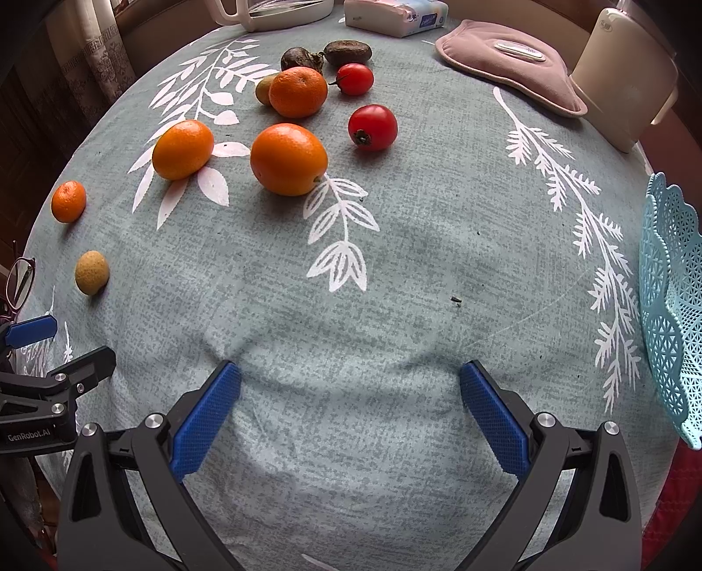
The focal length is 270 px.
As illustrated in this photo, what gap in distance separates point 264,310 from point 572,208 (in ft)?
0.670

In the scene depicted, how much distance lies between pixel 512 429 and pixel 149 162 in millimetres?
277

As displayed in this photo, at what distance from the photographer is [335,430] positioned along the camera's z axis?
9.9cm

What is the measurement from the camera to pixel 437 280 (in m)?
0.120

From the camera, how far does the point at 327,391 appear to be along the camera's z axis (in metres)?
0.106

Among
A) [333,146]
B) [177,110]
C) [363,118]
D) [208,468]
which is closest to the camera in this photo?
[208,468]

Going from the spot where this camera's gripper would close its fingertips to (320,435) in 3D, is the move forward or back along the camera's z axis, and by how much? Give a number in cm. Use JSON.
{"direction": "back", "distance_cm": 3.1}

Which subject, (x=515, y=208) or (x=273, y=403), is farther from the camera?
(x=515, y=208)

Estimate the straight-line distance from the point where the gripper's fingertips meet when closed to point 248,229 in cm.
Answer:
8.7

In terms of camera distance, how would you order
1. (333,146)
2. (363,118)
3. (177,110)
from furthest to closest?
(177,110), (333,146), (363,118)

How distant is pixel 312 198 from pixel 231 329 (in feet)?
0.255

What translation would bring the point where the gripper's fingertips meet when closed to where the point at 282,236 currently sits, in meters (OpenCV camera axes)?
(-0.034, -0.062, 0.001)

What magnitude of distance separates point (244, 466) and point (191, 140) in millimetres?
180

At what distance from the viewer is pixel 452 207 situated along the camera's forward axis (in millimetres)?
132

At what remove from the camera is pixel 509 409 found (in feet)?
0.235

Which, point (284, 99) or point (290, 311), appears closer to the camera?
point (290, 311)

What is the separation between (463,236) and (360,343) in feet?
0.241

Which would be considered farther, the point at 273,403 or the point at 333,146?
the point at 333,146

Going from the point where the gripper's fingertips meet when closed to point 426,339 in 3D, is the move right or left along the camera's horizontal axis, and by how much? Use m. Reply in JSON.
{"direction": "right", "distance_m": 0.033}

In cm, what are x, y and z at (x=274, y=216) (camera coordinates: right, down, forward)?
(-3.9, -3.8, 13.5)

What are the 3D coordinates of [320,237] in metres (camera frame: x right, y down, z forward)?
(-0.013, -0.024, 0.128)

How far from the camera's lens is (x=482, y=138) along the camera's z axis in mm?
149

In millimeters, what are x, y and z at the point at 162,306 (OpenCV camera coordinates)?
(-98, 10, 118)

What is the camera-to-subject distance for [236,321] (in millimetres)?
116

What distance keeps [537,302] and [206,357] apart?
0.539 feet

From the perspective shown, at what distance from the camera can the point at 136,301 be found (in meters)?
0.119

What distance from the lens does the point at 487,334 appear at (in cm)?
11.1
